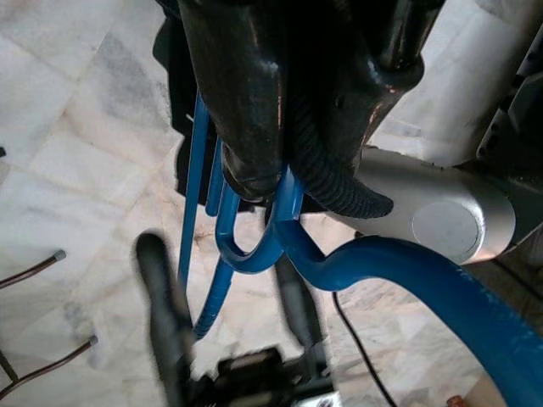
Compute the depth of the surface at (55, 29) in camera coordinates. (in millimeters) 703 millimeters
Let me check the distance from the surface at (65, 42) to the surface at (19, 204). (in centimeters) 45.2 centimeters
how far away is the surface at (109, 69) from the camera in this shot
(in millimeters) 763 millimeters
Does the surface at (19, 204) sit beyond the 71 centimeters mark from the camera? yep
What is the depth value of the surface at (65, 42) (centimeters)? 71.9 centimeters
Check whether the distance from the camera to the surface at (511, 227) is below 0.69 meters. yep
